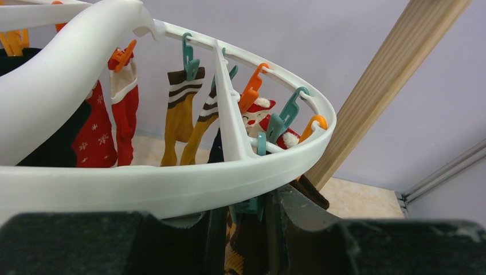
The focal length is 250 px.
The gap between the jaw tips and the teal clip seen at <250, 207> is about 3.0 cm.
